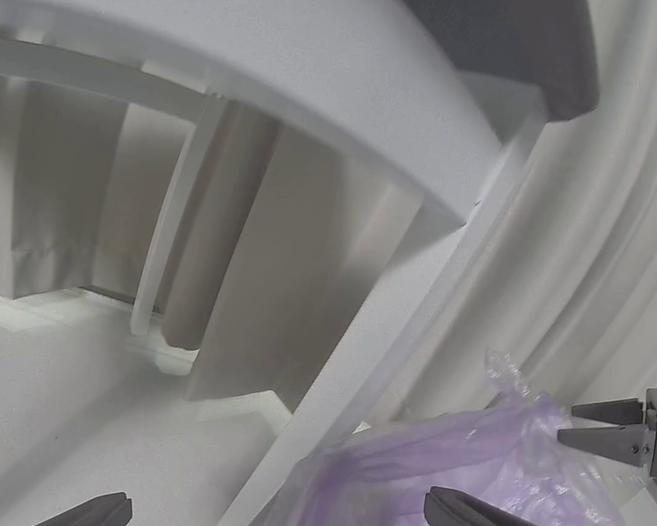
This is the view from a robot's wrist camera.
Question: Which has the lower depth value, point (166,144) or point (90,396)?
Answer: point (90,396)

Question: What's the distance to point (207,126) from the camera position, in cm?
Answer: 38.4

Question: Estimate how far from the lens point (139,458) is. (in cm)
Answer: 27.3

Question: Please tell me the depth of point (229,137) as seen from the camera. (in cm)
Answer: 38.3

Question: depth from camera for point (358,286)
(in cm)
Answer: 41.4

Question: How far does point (515,236) lie from the point of view of this shot, in cm?
Answer: 43.2

Question: how far is it point (229,137) to point (515,236)
(in cm)
Answer: 39.8

